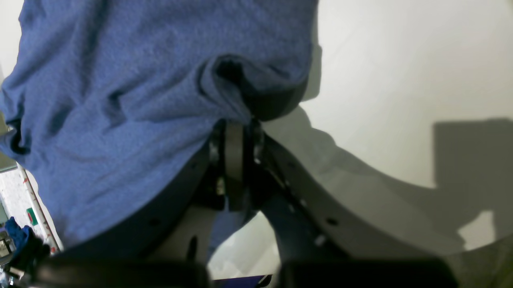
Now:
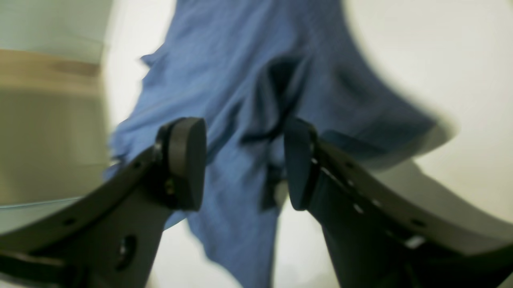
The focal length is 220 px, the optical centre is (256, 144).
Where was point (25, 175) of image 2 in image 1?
out of view
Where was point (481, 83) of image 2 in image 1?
out of view
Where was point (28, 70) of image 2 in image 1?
out of view
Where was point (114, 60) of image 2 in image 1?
out of view
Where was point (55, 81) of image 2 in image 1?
out of view
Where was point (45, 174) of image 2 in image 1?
out of view
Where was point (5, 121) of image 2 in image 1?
out of view
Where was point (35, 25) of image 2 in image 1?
out of view
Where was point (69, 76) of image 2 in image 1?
out of view
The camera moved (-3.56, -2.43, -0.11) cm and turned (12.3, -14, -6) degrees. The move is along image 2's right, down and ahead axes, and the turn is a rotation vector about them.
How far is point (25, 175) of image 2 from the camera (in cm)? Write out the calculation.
In image 1: out of view, so can't triangulate
Depth ≈ 57.7 cm
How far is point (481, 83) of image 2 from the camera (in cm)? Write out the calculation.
In image 1: out of view, so can't triangulate
Depth ≈ 10.7 cm
